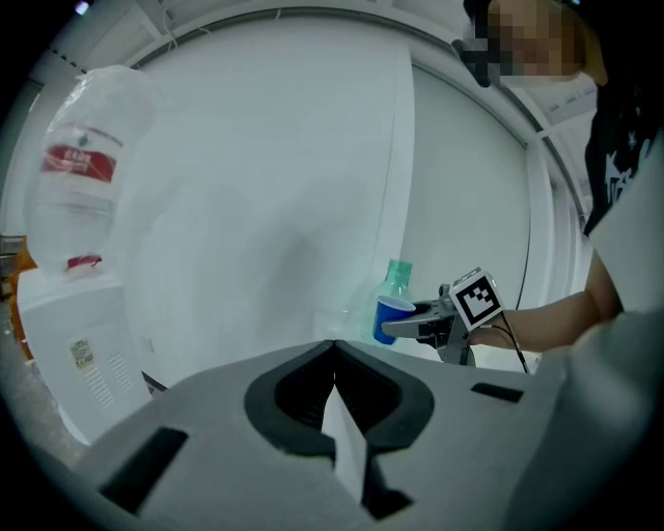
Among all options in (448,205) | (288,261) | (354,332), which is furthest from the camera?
(448,205)

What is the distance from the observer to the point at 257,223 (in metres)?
0.478

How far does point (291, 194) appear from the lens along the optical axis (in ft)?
1.571

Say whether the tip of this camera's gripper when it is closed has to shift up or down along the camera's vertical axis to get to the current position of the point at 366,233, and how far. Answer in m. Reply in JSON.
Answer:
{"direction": "up", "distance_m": 0.154}

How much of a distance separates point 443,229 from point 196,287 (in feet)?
3.627

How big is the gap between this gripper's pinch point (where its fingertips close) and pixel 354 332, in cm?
37.6

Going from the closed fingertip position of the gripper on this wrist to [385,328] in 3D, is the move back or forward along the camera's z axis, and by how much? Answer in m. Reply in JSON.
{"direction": "forward", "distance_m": 0.128}

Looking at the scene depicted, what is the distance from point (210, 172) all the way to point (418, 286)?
0.997 metres

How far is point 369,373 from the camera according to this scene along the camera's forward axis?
0.068m

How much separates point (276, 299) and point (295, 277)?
3.89 inches

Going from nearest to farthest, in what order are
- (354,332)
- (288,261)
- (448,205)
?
(354,332)
(288,261)
(448,205)

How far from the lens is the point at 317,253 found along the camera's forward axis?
1.637 feet

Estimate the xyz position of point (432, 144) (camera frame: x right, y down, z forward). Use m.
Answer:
(0.544, -0.652, 0.644)

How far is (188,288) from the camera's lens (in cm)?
47.1

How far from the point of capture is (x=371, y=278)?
518mm

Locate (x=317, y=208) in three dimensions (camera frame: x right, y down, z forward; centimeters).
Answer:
(-4.6, -17.8, 48.8)

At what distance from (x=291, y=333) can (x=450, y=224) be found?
88.5 cm

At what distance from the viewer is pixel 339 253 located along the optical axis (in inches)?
19.85

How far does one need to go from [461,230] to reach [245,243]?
0.997 metres

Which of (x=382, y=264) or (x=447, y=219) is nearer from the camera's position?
(x=382, y=264)

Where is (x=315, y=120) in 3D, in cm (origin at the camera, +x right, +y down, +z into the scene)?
(-6.1, -53.5, 46.2)

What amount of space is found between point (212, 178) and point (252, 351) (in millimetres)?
659

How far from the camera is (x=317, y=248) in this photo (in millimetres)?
498

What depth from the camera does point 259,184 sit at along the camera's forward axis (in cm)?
46.8

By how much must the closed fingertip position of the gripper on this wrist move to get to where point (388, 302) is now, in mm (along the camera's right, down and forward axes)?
(99, 19, 173)

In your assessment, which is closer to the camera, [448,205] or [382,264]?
[382,264]

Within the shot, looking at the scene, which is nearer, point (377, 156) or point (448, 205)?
point (377, 156)
